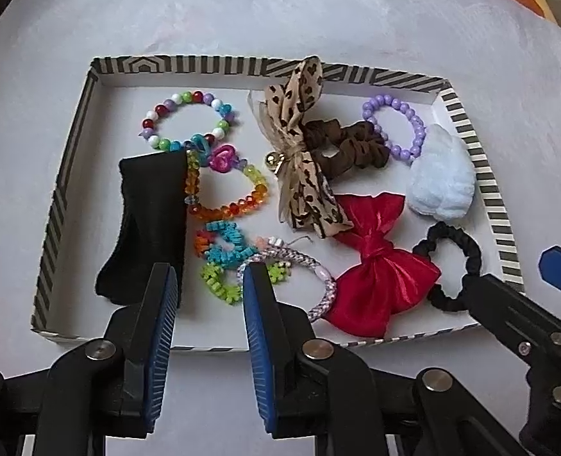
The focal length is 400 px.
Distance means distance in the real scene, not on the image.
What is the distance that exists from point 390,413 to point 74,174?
0.831ft

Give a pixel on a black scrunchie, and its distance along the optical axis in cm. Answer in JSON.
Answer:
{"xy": [458, 263], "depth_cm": 29.4}

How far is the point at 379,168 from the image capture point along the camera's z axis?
320 mm

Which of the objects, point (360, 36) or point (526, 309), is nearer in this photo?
point (526, 309)

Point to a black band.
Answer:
(147,231)

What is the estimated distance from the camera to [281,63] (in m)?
0.310

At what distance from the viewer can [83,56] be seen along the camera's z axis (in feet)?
1.037

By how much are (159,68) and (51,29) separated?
0.150 metres

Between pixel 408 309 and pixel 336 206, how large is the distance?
9.1cm

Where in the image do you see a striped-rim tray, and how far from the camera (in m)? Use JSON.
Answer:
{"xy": [64, 192], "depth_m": 0.235}

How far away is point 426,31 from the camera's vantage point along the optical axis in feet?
1.223

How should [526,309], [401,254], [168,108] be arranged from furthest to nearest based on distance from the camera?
[168,108]
[401,254]
[526,309]

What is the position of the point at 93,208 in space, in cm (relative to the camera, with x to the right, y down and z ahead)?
(-13.2, -1.2, 25.9)

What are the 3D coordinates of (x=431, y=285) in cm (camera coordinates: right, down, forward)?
(10.1, 4.0, 24.8)

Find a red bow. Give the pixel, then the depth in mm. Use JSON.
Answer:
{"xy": [378, 269], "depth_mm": 260}

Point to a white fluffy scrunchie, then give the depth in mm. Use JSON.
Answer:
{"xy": [442, 179], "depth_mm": 284}

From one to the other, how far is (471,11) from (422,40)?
10.0 centimetres

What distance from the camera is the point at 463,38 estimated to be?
1.258ft

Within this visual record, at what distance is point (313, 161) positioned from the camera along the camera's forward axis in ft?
0.933

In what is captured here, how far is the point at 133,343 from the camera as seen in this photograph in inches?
3.19

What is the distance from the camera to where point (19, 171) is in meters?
0.257

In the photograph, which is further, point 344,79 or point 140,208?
point 344,79
